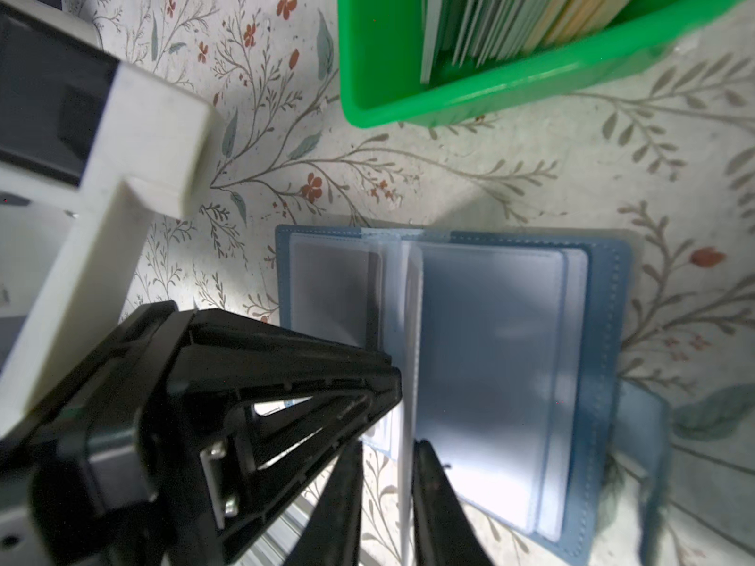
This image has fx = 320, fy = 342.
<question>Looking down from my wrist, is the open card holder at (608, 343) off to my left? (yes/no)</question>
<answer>No.</answer>
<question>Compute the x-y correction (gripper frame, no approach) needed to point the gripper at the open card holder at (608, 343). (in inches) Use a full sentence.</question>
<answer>The sideways and vertical offset from the gripper's axis to the open card holder at (608, 343) is 2.7 inches right and 1.0 inches up.</answer>
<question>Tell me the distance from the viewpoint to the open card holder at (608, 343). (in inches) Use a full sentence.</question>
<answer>Looking through the camera, the open card holder at (608, 343) is about 3.8 inches away.</answer>
